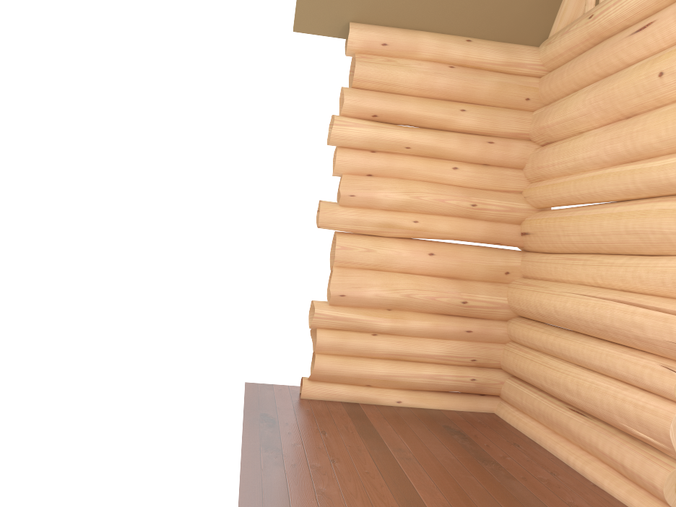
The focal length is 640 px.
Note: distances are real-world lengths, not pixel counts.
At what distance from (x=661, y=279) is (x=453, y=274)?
2837 mm

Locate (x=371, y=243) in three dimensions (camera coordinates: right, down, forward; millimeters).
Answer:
(394, -114, 7505)

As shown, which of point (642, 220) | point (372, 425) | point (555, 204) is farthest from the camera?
point (555, 204)

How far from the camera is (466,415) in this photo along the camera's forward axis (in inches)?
291

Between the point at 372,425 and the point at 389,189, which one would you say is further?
the point at 389,189

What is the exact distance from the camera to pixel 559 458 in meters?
6.05

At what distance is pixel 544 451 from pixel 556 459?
0.23 metres

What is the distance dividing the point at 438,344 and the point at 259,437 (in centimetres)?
270

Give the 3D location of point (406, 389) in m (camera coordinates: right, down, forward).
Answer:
(0.82, 1.62, 7.63)

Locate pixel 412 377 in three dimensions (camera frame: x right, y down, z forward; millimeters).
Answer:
(877, 1452, 7518)

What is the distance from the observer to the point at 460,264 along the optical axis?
7.61 m

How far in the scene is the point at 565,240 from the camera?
6628mm

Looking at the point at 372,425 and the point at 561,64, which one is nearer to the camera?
the point at 372,425

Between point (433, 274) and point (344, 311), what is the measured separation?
1.17 m

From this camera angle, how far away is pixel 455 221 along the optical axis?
7.62 meters

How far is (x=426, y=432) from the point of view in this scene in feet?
21.3

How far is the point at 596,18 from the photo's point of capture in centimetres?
634

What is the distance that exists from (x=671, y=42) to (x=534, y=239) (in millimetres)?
2654

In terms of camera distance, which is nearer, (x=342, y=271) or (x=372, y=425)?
(x=372, y=425)

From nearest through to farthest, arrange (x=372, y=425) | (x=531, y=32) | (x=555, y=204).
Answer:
(x=372, y=425), (x=555, y=204), (x=531, y=32)

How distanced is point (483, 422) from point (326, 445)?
2.25 metres

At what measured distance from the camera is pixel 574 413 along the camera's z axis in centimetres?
612

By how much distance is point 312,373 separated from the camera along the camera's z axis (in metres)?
7.36
